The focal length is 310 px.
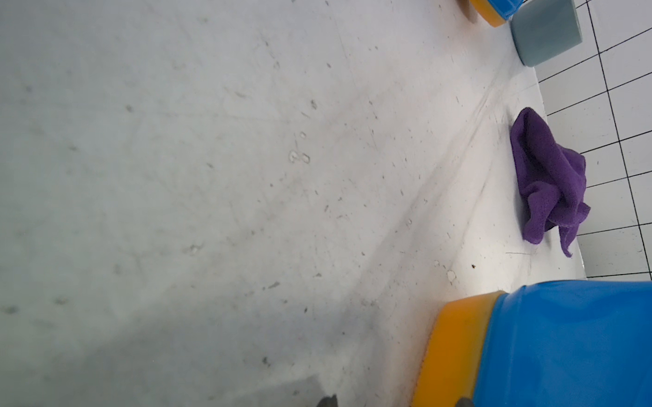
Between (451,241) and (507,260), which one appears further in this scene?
(507,260)

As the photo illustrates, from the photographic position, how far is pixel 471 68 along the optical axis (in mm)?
261

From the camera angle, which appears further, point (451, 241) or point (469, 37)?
point (469, 37)

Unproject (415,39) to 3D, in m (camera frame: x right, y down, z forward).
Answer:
(0.057, -0.095, 0.197)

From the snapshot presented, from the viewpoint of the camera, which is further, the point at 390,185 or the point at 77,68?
the point at 390,185

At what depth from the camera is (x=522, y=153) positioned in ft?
1.002

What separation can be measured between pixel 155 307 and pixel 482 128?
0.851 ft

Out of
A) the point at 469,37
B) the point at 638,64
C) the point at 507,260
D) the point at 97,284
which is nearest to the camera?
the point at 97,284

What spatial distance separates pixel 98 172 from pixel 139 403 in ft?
0.148

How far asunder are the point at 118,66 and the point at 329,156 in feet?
0.203

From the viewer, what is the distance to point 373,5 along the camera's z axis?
16.9cm

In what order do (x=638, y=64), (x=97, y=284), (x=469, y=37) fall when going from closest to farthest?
(x=97, y=284)
(x=469, y=37)
(x=638, y=64)

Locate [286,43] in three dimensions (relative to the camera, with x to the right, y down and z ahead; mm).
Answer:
(-12, -52, 120)

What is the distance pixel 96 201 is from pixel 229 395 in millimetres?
49

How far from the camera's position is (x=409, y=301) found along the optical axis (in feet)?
0.428

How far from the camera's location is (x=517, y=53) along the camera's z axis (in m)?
0.427

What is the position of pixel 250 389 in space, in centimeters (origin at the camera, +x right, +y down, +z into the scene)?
(-1.8, 4.4, 7.9)

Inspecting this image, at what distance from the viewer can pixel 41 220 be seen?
0.068 m

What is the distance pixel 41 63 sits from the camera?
2.93 inches

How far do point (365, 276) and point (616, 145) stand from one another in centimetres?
62.7

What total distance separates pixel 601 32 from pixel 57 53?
2.310 feet

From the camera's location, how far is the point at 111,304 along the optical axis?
0.230 feet

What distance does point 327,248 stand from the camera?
0.108 meters
